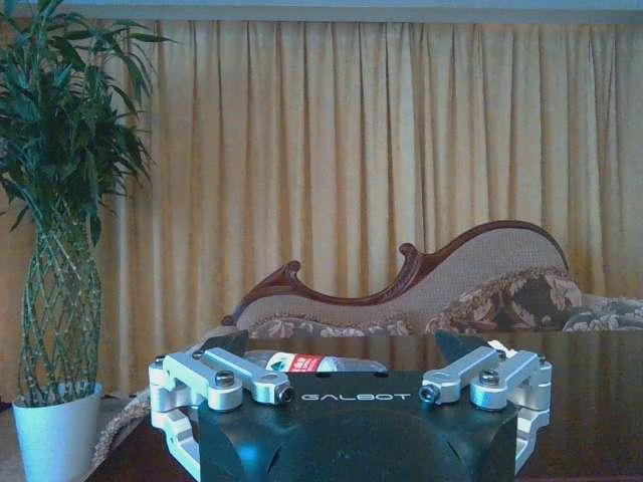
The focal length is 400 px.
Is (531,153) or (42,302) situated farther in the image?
(531,153)

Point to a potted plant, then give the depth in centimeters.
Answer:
(59, 252), 170.5 centimeters

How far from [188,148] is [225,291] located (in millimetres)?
906

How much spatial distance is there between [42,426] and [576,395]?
1.935 m

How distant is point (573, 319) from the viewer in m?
1.400

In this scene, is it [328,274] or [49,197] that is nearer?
[49,197]

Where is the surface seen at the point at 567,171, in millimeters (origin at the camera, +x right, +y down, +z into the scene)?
(1571, -483, 2529)

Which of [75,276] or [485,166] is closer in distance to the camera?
[75,276]

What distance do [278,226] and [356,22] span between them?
53.43 inches

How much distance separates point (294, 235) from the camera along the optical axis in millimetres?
2434

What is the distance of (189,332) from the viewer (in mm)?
2426

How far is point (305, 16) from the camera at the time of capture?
7.771 ft

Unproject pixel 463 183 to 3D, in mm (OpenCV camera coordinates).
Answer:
(897, -401, 2520)

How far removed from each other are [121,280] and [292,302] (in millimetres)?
1181

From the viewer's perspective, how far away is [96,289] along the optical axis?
6.019 feet

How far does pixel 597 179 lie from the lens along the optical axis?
2492mm

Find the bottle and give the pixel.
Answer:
(315, 364)

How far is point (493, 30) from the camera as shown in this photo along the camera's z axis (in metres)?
2.519

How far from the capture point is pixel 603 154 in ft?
8.363
